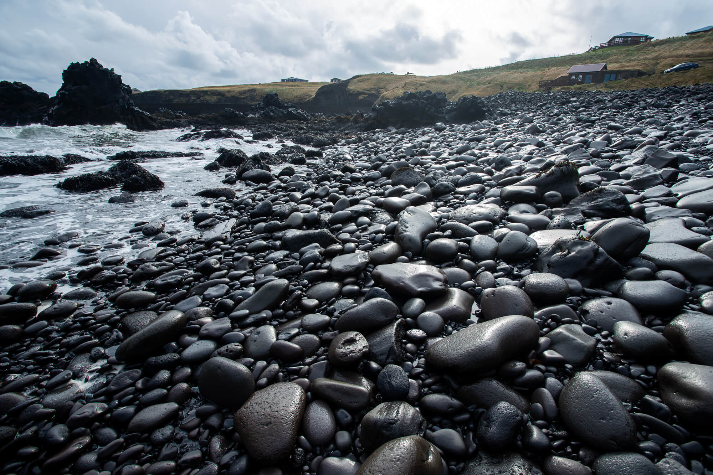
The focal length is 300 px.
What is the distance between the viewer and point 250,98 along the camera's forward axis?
60.6 m

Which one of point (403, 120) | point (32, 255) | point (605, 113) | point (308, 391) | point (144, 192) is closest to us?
point (308, 391)

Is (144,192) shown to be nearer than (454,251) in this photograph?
No

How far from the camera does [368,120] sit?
17719mm

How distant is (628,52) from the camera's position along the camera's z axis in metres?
40.8

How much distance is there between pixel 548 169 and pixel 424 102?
46.0ft

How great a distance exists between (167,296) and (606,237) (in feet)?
14.1

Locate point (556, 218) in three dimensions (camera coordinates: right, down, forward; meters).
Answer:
(2.27, -0.22, 3.38)

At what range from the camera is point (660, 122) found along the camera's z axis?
776cm

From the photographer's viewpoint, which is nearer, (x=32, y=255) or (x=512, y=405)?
(x=512, y=405)

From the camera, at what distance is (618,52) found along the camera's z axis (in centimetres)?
4266

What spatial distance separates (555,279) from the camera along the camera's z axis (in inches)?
92.3

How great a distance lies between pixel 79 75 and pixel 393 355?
1008 inches

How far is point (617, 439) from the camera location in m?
1.37

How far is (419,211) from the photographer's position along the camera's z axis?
3.88 metres

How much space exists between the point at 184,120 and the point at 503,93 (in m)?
29.5

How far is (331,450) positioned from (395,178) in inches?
182

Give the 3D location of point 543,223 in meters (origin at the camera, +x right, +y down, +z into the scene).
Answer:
(2.13, -0.15, 3.38)

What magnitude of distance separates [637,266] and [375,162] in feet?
19.3

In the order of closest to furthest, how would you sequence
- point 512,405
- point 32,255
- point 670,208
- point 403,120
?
point 512,405 → point 670,208 → point 32,255 → point 403,120

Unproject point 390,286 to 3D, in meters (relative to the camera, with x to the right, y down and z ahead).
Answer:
(0.30, 0.43, 2.62)

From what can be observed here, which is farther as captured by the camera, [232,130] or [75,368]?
[232,130]

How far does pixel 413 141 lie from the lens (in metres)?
11.1
